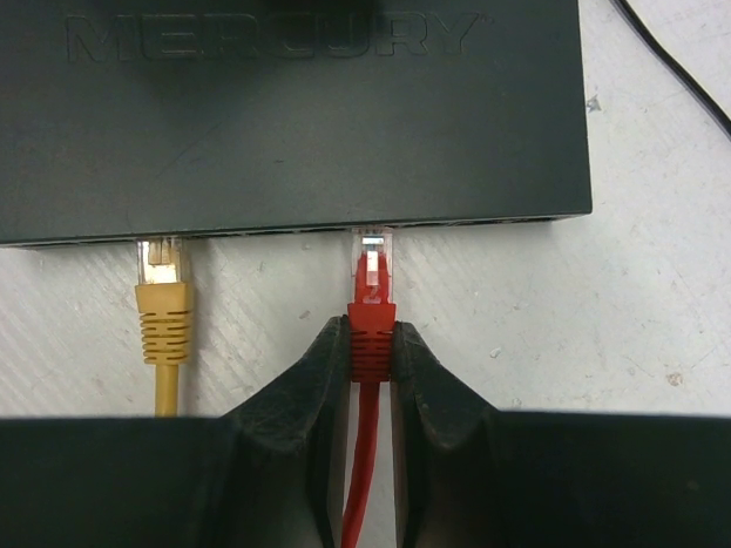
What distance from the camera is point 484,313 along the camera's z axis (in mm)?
159

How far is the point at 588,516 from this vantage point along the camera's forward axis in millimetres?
30

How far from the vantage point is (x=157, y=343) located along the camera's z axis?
137mm

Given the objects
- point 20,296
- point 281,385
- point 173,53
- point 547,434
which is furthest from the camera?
point 20,296

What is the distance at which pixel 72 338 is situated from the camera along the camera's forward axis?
0.151 meters

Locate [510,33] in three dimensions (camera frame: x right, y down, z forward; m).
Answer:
(0.039, -0.065, 0.135)

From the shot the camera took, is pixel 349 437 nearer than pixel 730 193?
Yes

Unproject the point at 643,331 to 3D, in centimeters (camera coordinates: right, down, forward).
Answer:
(9.1, 1.9, 16.3)

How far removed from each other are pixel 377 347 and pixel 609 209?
3.54 inches

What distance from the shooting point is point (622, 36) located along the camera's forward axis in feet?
0.534

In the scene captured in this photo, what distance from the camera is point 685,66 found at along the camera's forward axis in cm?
16.4

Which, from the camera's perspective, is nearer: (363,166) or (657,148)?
(363,166)

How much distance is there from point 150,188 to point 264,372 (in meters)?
0.062

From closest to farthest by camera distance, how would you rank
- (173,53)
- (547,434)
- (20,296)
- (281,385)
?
(547,434) < (281,385) < (173,53) < (20,296)

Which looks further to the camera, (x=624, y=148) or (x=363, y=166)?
(x=624, y=148)

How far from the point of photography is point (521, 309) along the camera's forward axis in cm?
16.0

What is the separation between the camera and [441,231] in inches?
6.23

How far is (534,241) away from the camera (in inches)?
6.31

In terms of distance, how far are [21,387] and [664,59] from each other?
225 mm

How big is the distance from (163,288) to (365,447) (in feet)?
0.225

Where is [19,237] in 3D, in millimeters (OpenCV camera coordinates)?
(-85, -9, 126)

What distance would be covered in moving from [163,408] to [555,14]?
0.499ft

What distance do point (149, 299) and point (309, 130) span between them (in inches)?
2.41
